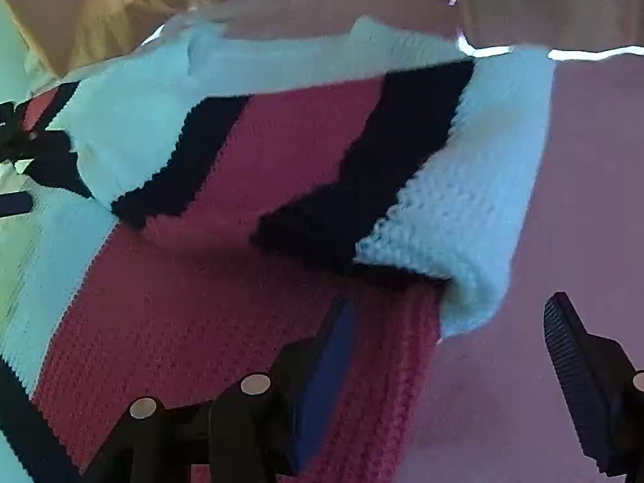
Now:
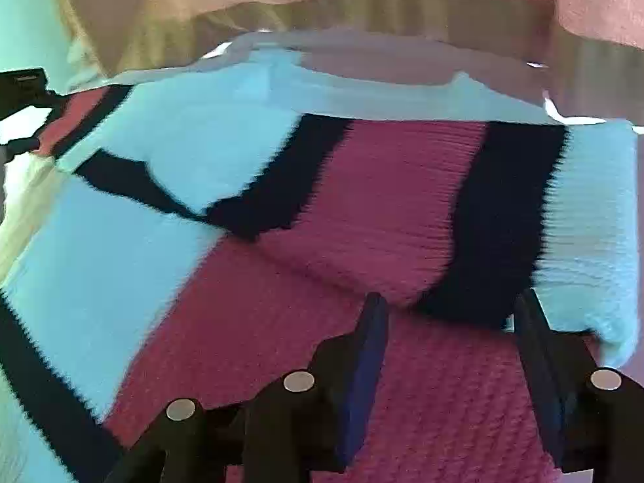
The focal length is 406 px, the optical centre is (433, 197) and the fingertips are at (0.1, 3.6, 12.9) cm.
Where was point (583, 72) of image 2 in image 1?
out of view
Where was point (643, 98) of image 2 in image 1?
[560, 18]
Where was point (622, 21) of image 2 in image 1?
out of view
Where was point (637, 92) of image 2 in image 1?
[550, 11]
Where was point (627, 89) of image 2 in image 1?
[538, 9]
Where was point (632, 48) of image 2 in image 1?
out of view
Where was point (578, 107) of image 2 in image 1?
[487, 36]
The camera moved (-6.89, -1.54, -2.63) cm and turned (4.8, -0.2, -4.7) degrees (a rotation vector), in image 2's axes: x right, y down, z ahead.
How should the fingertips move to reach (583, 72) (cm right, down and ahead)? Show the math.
Match in image 1: out of view, so can't triangulate
Estimated depth ≈ 28.9 cm
Right of the camera ≈ 11.6 cm
Down from the camera ≈ -9.7 cm
Offset = (right, down, depth) - fingertips = (11.6, -9.7, 28.9) - (0.1, 3.6, 12.9) = (11.5, -13.3, 16.0) cm
Between the fingers? no
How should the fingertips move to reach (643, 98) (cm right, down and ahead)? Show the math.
Match in image 1: (560, 18)
Lens distortion: too large to triangulate
Estimated depth ≈ 28.6 cm
Right of the camera ≈ 16.8 cm
Down from the camera ≈ -7.9 cm
Offset = (right, down, depth) - fingertips = (16.8, -7.9, 28.6) - (0.1, 3.6, 12.9) = (16.7, -11.5, 15.7) cm
Between the fingers? no
